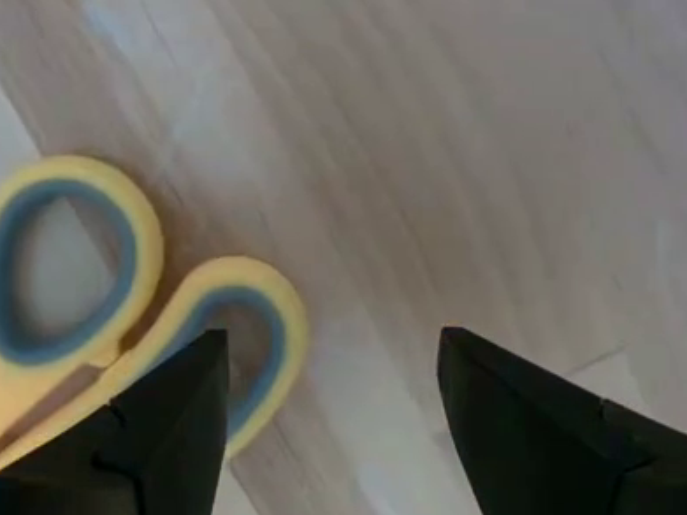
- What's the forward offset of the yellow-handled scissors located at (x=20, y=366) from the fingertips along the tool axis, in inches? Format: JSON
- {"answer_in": 0.6}
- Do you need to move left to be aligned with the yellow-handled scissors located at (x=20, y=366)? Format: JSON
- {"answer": true}
